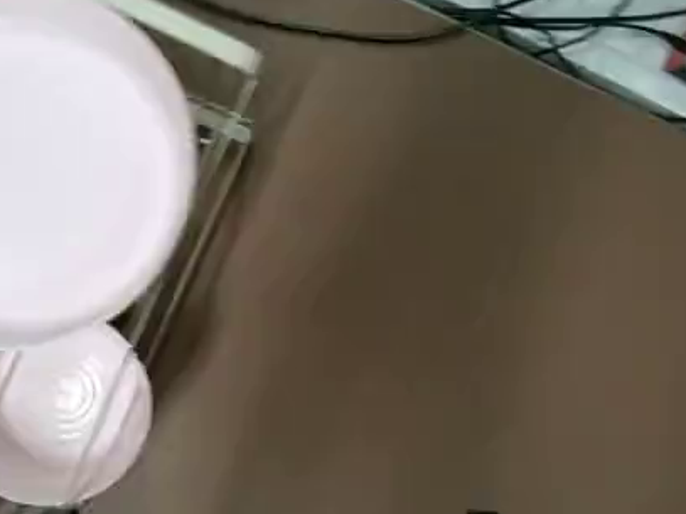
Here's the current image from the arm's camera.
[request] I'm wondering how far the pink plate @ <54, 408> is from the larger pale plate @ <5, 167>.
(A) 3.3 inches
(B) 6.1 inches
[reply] (B)
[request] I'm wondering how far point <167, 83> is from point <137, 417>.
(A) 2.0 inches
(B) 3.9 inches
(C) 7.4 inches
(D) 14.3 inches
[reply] (C)
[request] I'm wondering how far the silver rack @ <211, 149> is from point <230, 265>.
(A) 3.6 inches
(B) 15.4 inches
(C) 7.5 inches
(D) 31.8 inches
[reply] (A)
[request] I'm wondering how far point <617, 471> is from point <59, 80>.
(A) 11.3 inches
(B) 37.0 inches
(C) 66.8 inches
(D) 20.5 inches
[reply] (D)
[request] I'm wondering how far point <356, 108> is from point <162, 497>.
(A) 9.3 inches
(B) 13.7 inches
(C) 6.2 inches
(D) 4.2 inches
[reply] (B)
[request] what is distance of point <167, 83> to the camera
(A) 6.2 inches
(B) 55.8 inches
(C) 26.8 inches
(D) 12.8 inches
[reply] (D)
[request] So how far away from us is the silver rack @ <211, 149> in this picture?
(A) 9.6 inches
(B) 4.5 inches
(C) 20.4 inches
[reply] (C)
